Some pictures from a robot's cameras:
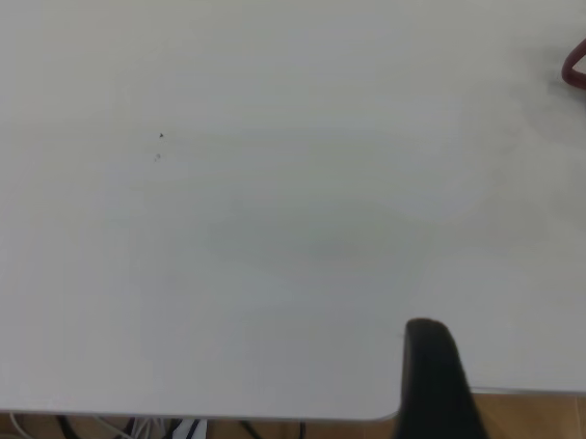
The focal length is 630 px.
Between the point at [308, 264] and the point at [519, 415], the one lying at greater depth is the point at [519, 415].
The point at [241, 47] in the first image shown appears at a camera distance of 60 centimetres.
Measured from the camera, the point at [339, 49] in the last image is 60 centimetres away.
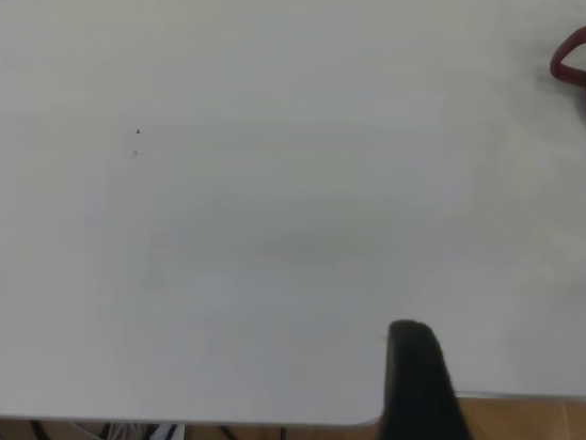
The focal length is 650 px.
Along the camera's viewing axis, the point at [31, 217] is 53 centimetres out.
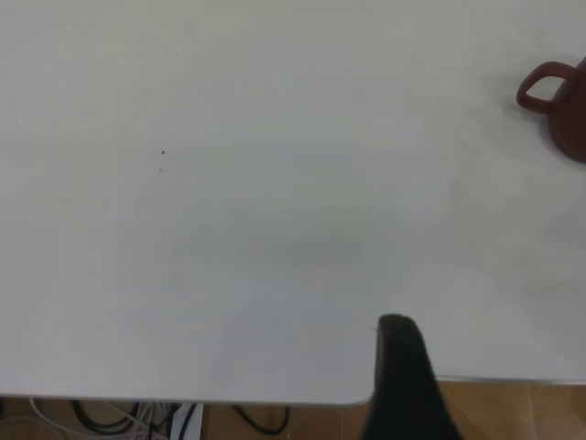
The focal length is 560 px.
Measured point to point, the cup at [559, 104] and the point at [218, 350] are 39 centimetres apart.
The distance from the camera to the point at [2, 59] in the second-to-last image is 59 centimetres.
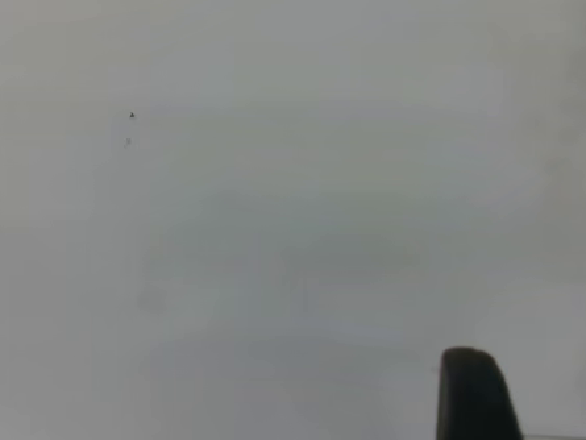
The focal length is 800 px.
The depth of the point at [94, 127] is 56 centimetres.
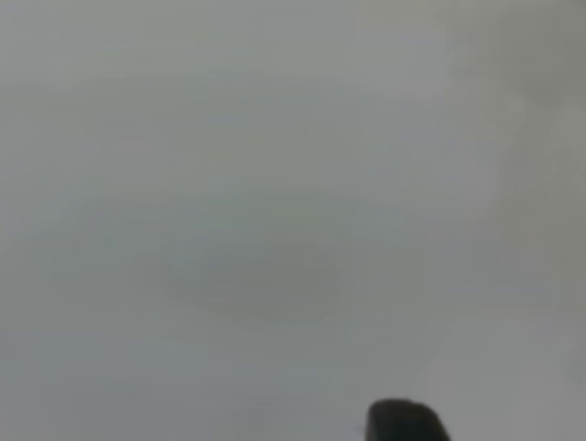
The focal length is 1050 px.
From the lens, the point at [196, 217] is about 53 centimetres away.
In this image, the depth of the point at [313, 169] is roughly 54 centimetres.
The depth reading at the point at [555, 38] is 59 centimetres.
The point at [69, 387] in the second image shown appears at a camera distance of 48 centimetres.
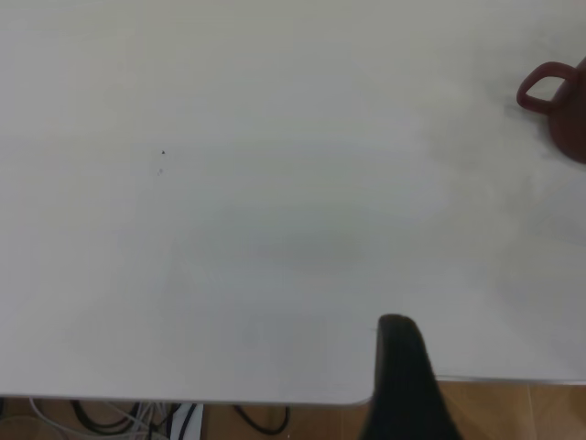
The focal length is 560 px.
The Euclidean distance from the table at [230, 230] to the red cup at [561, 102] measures 34 centimetres.
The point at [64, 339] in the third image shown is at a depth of 49 centimetres.
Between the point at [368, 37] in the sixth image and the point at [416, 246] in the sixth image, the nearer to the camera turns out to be the point at [416, 246] in the sixth image.
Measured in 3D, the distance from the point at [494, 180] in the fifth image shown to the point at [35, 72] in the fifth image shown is 25 centimetres.
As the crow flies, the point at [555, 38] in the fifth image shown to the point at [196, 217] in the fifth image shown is 22 centimetres.
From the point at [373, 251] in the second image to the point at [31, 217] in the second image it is 28 centimetres.
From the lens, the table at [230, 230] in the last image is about 53 centimetres away.
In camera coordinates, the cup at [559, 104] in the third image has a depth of 54 centimetres.
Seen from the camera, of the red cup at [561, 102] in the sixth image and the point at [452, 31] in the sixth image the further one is the point at [452, 31] in the sixth image.
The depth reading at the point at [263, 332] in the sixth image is 49 centimetres.
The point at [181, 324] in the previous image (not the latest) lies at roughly 51 centimetres from the camera.
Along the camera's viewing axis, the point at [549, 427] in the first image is 142 centimetres out.
